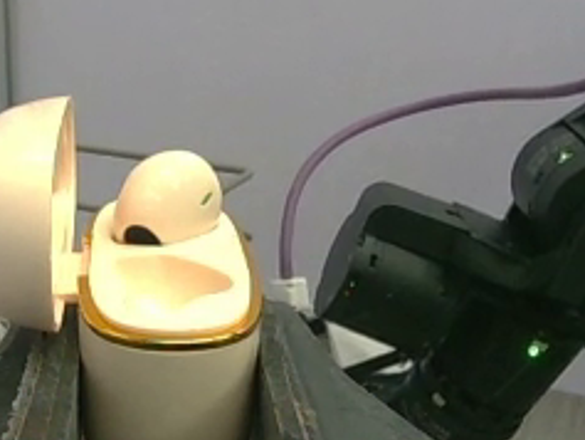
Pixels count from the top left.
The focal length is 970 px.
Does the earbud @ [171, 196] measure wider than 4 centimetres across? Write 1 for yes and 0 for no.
0
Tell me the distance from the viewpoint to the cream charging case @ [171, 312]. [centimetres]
11.4 centimetres
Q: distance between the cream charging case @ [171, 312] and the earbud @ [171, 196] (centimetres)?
2.1 centimetres
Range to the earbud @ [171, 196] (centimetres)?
12.9 centimetres
